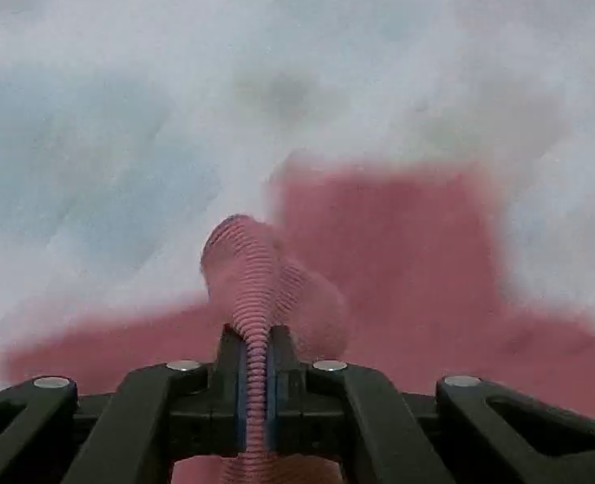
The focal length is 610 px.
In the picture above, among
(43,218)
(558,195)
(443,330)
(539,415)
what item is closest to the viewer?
(539,415)

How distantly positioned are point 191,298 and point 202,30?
0.21m

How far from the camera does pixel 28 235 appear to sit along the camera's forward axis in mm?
314

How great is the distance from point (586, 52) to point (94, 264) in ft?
1.84

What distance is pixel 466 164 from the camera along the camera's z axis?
1.466 feet

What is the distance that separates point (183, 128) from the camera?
1.260 feet

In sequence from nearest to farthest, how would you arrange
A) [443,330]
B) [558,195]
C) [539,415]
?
[539,415] < [443,330] < [558,195]

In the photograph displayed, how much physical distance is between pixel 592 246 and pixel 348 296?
0.775 feet

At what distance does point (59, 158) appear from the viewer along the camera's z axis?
1.124 feet

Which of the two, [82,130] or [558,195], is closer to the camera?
[82,130]

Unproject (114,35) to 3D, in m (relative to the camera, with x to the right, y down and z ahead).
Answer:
(-0.130, -0.146, 0.403)

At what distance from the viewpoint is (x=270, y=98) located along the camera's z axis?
1.377 feet

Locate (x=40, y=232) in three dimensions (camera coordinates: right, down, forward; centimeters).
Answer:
(-14.2, -0.4, 31.7)

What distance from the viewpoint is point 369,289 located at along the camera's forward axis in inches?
14.17

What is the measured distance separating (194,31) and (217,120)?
0.09m

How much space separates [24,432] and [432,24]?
0.53 metres

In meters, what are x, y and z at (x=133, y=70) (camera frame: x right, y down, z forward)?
(-0.112, -0.116, 0.393)

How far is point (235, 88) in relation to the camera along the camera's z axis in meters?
0.41

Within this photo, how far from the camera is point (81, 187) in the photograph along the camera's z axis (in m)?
0.34

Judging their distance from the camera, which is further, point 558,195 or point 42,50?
point 558,195

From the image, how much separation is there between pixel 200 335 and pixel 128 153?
125mm

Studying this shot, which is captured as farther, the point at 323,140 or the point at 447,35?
the point at 447,35

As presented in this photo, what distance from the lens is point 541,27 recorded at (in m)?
0.59
